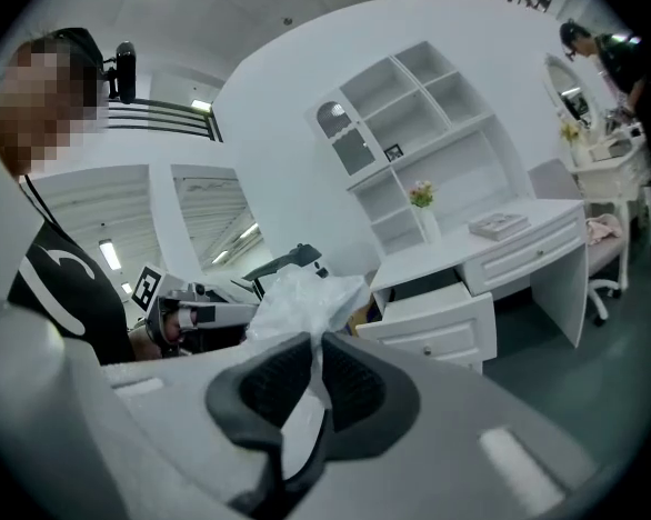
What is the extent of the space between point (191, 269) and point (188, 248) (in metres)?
0.183

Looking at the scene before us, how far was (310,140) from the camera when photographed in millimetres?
1285

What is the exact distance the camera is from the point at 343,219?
1374mm

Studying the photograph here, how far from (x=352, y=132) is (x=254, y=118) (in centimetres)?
138.8

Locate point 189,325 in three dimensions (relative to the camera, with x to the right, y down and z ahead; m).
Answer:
(-0.153, 0.076, 0.152)

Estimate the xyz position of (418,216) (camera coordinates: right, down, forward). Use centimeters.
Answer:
(54.7, -25.2, 90.2)

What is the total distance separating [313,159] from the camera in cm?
132.9

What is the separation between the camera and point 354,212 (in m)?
1.313

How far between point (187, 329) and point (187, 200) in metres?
2.978

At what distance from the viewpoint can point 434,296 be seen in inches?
26.16

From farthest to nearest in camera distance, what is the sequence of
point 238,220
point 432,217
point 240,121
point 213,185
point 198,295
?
point 238,220 > point 213,185 > point 240,121 > point 432,217 > point 198,295

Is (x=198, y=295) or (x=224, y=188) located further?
(x=224, y=188)

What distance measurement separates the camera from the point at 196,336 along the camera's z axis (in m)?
0.172

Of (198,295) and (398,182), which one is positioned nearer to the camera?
(198,295)

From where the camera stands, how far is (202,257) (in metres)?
4.540

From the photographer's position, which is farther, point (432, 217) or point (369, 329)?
point (432, 217)

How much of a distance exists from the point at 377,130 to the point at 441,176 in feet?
1.833

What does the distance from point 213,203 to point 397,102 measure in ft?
10.343

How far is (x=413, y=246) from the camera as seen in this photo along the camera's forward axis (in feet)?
3.400

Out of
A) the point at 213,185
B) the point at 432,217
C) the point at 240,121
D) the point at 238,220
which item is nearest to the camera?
the point at 432,217

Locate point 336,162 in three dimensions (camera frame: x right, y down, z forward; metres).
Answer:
(0.073, -0.627, 0.985)

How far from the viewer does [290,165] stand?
4.725ft

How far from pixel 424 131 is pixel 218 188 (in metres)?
2.833
